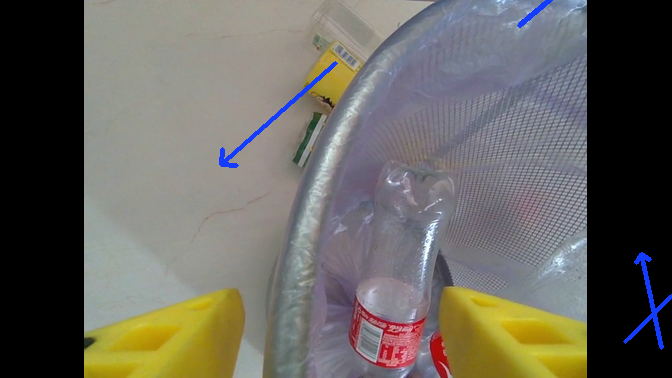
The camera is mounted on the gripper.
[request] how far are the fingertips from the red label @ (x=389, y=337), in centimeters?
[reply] Around 17.0 cm
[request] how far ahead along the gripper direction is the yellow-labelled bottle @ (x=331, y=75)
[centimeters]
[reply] Around 28.2 cm
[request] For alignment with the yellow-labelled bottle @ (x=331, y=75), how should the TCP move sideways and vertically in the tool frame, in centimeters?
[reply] Left: 0.8 cm and up: 3.8 cm
